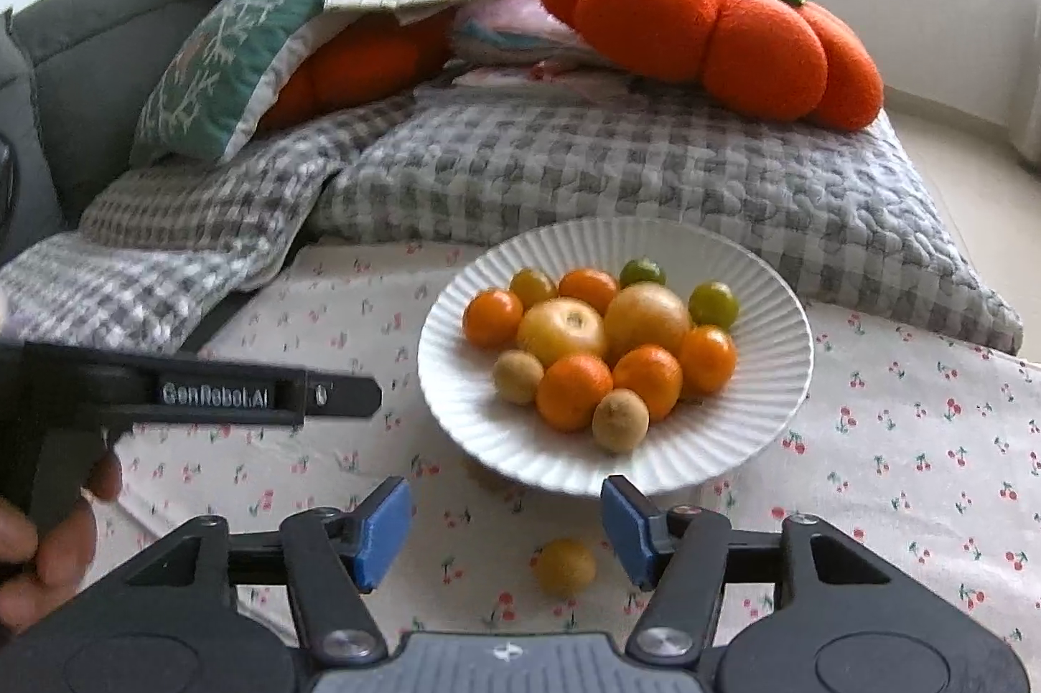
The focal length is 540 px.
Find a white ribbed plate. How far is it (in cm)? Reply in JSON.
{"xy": [703, 440], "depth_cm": 23.0}
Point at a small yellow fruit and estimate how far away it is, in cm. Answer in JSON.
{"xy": [519, 372], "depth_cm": 26.2}
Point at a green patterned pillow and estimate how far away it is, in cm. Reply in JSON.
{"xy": [228, 72], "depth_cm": 44.5}
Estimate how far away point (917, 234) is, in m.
0.29
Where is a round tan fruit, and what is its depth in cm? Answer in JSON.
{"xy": [559, 327], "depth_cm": 27.6}
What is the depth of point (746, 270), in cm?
29.6
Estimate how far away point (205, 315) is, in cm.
40.5
